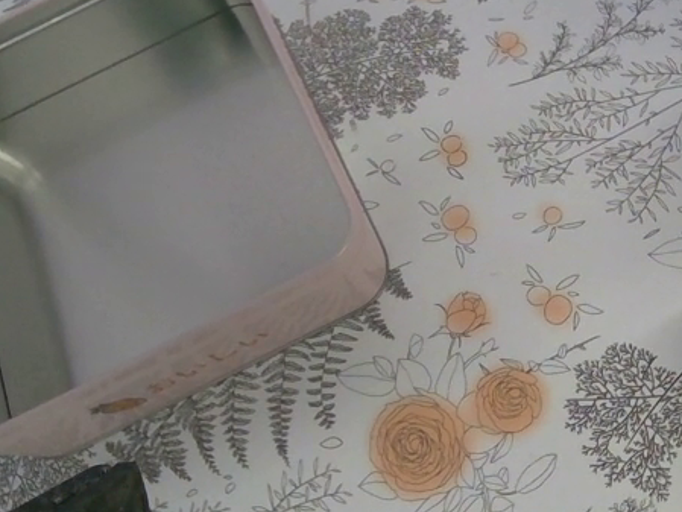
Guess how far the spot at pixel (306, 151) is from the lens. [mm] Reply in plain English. The z-distance from the camera to the spot at pixel (306, 151) is 326 mm.
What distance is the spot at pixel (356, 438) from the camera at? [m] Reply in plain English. Along the camera's viewing axis, the spot at pixel (356, 438) is 0.273 m out.
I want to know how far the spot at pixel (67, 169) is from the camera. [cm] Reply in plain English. In this image, the depth of the spot at pixel (67, 169) is roughly 36.8 cm.
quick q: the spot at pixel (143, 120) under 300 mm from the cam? No
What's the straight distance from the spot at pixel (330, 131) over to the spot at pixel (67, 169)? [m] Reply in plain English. The estimated distance from the spot at pixel (67, 169) to the spot at pixel (330, 131) is 0.145 m.
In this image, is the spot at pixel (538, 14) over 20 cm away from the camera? Yes
